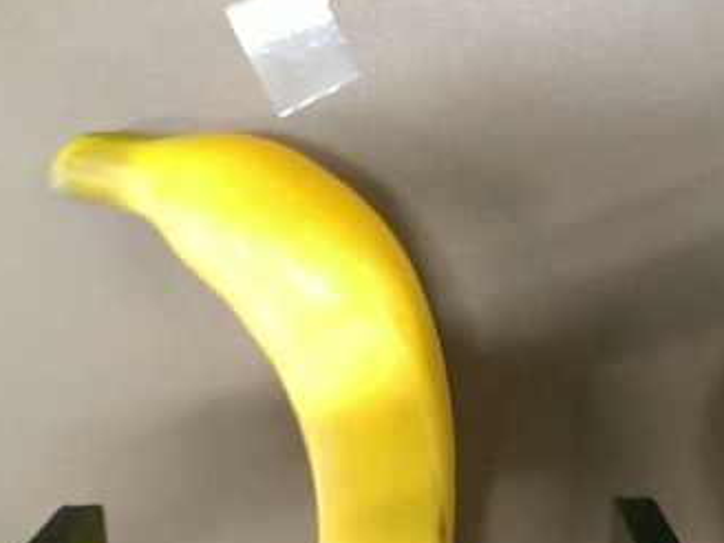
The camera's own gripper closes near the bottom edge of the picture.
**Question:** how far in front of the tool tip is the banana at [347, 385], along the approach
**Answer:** 2.3 cm

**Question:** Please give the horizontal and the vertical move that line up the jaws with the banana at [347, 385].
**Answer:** 0.5 cm left, 1.9 cm up

